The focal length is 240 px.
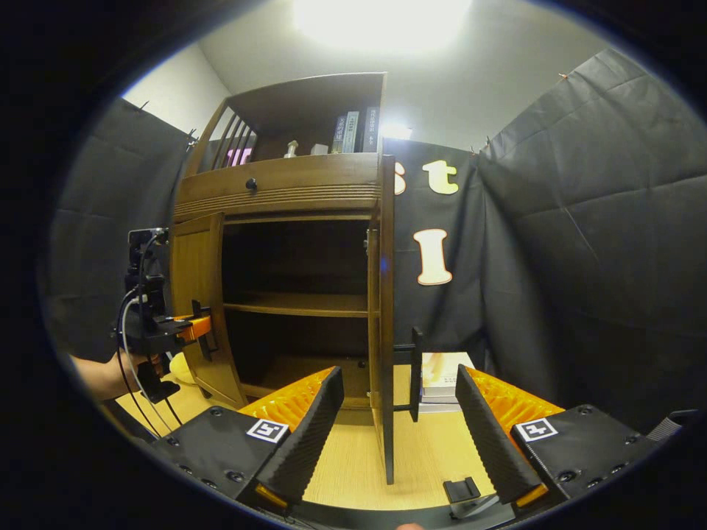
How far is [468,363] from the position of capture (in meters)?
0.627

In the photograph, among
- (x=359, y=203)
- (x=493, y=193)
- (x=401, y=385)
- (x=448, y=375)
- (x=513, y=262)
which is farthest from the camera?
(x=493, y=193)

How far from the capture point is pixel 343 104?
0.676 metres

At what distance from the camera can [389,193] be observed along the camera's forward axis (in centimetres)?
18.3

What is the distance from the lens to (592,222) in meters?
0.378

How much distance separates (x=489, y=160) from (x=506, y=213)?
0.432 meters

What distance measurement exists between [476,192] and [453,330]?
88.9 centimetres

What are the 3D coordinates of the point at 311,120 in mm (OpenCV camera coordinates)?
(-200, -648, 777)

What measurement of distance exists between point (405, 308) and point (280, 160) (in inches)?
37.26

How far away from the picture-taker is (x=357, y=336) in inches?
32.88

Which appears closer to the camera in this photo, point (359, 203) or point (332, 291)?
point (359, 203)

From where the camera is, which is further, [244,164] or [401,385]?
[401,385]

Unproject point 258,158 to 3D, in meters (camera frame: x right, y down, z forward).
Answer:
(-0.429, -0.503, 0.862)

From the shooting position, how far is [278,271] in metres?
0.821

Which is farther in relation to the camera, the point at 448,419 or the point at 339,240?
the point at 339,240

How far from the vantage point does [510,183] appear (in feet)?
2.679

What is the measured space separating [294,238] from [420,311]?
2.409 feet

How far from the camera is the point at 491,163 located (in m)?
1.002

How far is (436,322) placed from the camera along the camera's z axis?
1125mm

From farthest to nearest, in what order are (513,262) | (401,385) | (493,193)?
(493,193) > (513,262) > (401,385)

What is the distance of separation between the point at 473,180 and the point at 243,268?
1300mm

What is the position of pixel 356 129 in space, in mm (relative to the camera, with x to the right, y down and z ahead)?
(-12, -469, 622)

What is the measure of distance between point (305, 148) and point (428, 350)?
1.226 m
